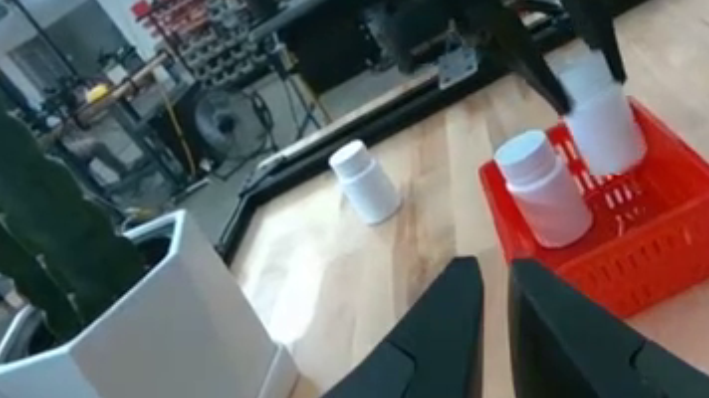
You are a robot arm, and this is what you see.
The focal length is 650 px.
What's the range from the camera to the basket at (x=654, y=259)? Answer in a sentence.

The photo places the basket at (x=654, y=259) at a depth of 0.32 m.

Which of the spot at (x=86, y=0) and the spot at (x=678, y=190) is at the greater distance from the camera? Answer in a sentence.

Comparing the spot at (x=678, y=190) and the spot at (x=86, y=0), the more distant object is the spot at (x=86, y=0).

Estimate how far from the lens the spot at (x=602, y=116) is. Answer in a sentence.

The distance between the camera and the spot at (x=602, y=116) comes out to 0.38 m.

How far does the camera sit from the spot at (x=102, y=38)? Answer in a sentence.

The distance from the camera to the spot at (x=102, y=38) is 4.08 m.

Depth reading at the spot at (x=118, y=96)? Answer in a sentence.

The estimated depth of the spot at (x=118, y=96) from the camera is 3.90 m.

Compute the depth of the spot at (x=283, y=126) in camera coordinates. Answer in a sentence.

The distance between the lens and the spot at (x=283, y=126) is 4.02 m.

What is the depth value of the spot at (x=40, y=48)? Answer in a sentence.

The spot at (x=40, y=48) is at a depth of 4.06 m.

